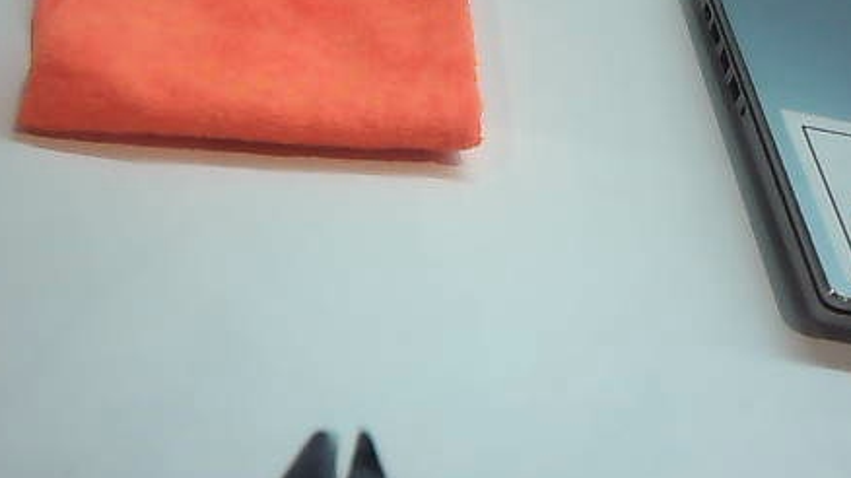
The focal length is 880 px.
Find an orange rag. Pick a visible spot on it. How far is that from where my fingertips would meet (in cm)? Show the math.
Where the fingertips would meet: pixel (342, 468), depth ≈ 9.5 cm
Orange rag: pixel (206, 24), depth ≈ 33.4 cm
Ahead = object depth - fingertip depth = 33.4 - 9.5 = 23.9 cm
Right of the fingertips ≈ -7.5 cm
Down from the fingertips ≈ -7.2 cm
Total distance = sqrt(ahead^2 + right^2 + down^2) = sqrt(23.9^2 + (-7.5)^2 + (-7.2)^2) = 26.1 cm
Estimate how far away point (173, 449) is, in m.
0.216
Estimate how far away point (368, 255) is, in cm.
27.7
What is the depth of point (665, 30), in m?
0.426
